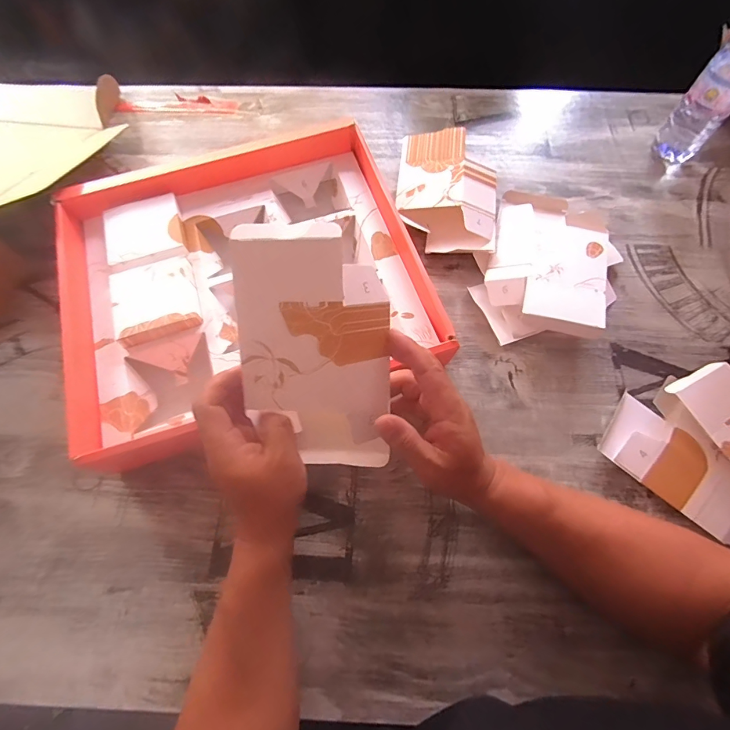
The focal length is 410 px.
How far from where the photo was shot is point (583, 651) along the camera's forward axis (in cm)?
36.6

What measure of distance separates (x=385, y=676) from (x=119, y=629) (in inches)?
9.62

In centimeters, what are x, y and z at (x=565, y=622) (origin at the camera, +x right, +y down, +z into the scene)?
(18.4, 23.7, 37.2)

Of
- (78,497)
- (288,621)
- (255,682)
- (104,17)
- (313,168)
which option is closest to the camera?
(255,682)

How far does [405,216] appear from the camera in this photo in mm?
522

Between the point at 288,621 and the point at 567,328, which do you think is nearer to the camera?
the point at 288,621

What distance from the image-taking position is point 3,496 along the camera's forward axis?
0.410m

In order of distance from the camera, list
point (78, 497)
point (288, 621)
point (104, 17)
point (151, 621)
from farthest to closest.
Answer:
point (104, 17) → point (78, 497) → point (151, 621) → point (288, 621)

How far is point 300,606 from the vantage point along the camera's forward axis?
0.375 m

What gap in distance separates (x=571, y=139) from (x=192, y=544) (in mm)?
719

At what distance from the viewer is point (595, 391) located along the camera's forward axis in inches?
17.75

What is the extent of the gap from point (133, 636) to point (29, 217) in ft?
1.615

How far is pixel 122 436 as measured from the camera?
0.392m

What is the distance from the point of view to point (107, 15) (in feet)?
4.311

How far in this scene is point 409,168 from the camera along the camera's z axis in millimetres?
547

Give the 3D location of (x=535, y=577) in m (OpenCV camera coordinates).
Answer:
(0.160, 0.200, 0.381)

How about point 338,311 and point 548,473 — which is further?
point 548,473

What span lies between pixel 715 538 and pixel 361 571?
1.110 feet

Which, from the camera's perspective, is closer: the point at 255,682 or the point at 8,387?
the point at 255,682

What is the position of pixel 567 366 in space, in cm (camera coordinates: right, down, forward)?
(23.1, 0.2, 46.4)

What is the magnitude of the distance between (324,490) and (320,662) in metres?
0.147

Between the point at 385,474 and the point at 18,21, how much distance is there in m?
1.899

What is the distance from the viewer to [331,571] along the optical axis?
0.388m
